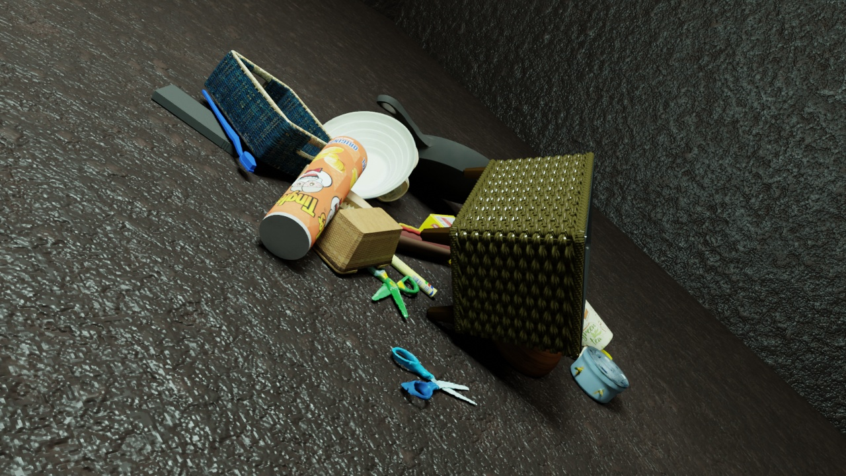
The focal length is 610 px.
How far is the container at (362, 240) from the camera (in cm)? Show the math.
Edges: (313, 246), (397, 246)
True size ≈ 11.0 cm
Size in pixels = 397 - 313 = 84 px
Depth = focal length · true size / size in pixels = 610 · 11.0 / 84 = 79.9 cm
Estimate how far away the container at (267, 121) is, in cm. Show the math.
Edges: (217, 65), (312, 160)
True size ≈ 20.0 cm
Size in pixels = √((312 - 217)² + (160 - 65)²) = 134 px
Depth = focal length · true size / size in pixels = 610 · 20.0 / 134 = 91.0 cm
